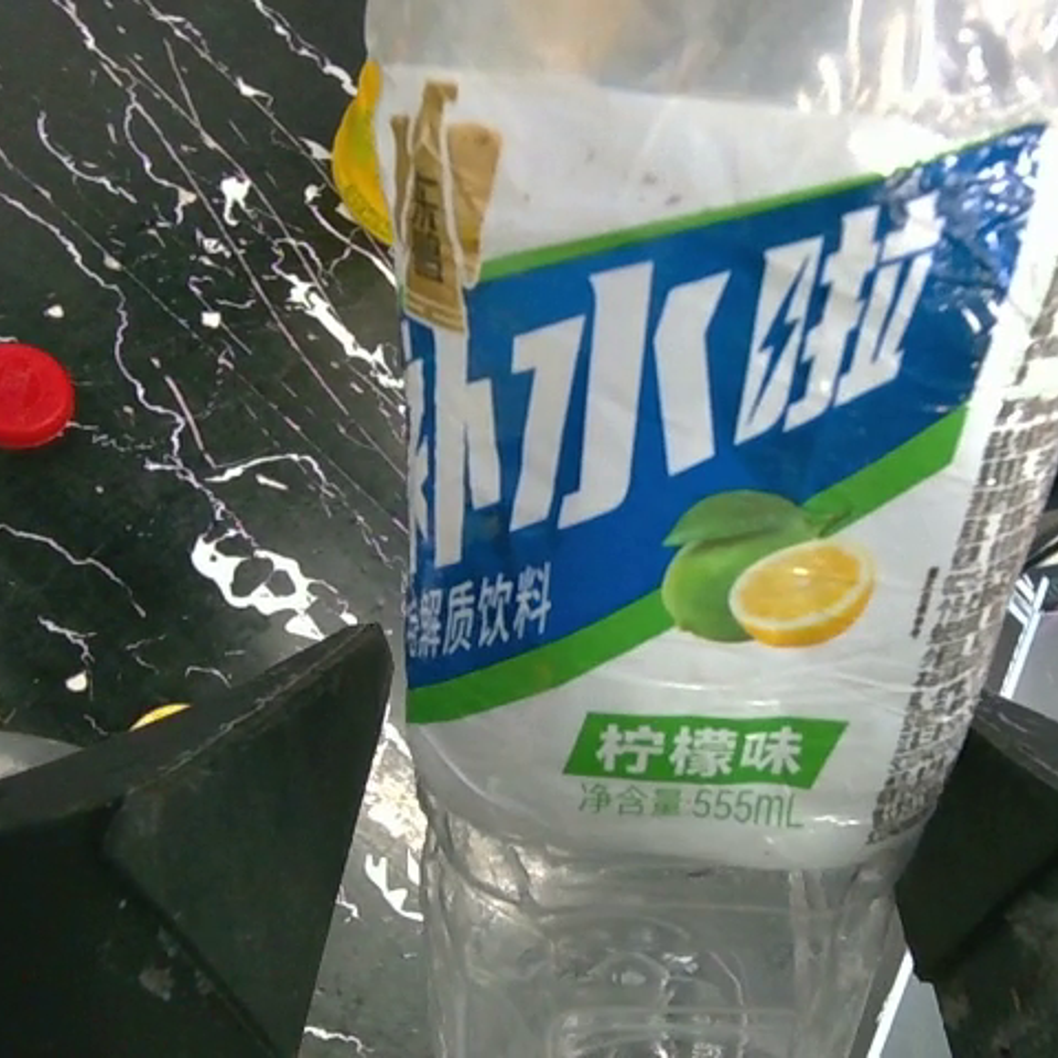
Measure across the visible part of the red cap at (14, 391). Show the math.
True size ~ 3.3 cm
Endpoints: (14, 344), (14, 448)
Size in the image = 448 - 344 = 104 px
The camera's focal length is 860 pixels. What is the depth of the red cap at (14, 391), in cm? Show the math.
Depth = focal length * true size / size in the image = 860 * 3.3 / 104 = 27.3 cm
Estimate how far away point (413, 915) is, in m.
0.31
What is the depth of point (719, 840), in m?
0.08
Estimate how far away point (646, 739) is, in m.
0.08
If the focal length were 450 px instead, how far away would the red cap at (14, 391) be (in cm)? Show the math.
Depth = focal length * true size / size in the image = 450 * 3.3 / 104 = 14.3 cm
